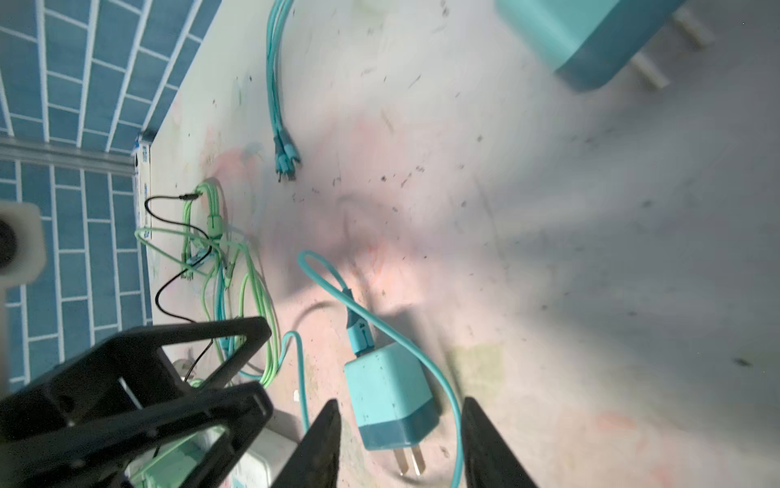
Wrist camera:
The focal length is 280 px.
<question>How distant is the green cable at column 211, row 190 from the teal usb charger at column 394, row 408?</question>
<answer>approximately 328 millimetres</answer>
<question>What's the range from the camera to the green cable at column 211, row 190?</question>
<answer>approximately 328 millimetres</answer>
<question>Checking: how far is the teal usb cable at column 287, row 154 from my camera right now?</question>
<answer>approximately 225 millimetres</answer>
